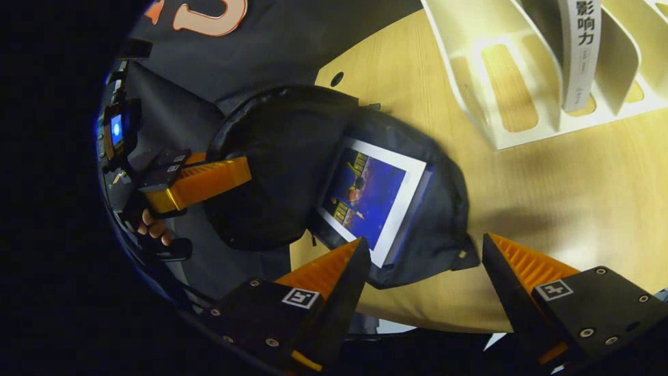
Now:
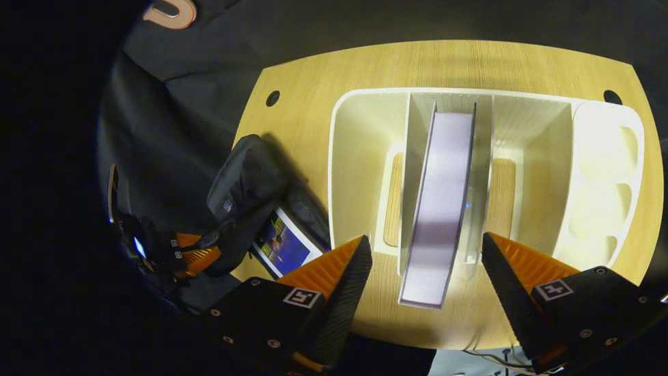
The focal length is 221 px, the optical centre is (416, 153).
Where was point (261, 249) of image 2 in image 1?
[331, 215]
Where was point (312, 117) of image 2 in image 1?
[384, 68]
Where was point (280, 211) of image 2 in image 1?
[356, 142]
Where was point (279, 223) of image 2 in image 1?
[359, 159]
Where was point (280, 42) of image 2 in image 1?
[334, 25]
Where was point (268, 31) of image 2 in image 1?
[322, 13]
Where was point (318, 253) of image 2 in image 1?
[420, 169]
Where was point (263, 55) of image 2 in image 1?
[319, 46]
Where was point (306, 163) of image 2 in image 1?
[386, 101]
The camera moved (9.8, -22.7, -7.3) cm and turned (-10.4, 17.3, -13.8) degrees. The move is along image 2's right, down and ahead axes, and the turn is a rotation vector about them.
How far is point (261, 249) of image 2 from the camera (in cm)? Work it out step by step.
Match in image 1: (331, 215)
Lens distortion: too large to triangulate
Depth ≈ 34.9 cm
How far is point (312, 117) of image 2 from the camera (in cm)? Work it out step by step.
Match in image 1: (384, 68)
Lens distortion: too large to triangulate
Depth ≈ 45.0 cm
